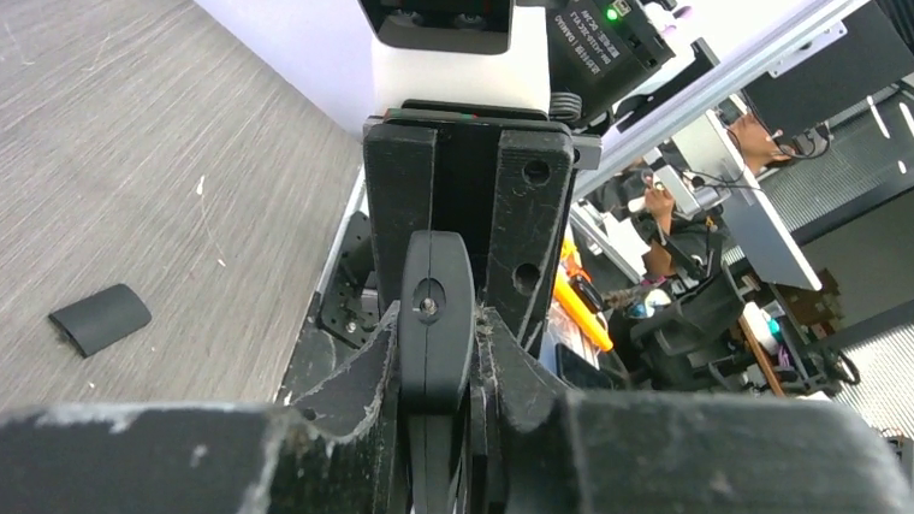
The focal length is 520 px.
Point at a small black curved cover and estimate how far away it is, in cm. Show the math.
Position in the image: (100, 318)
Edges: (88, 296), (114, 342)
Apparent span = √((114 − 88)² + (342 − 296)²) = 53 px
Physical span ≈ 3.9 cm
Depth = focal length × physical span / apparent span = 520 × 3.9 / 53 = 38.3 cm
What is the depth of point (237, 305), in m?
0.474
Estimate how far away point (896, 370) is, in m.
2.851
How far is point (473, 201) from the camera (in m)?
0.174
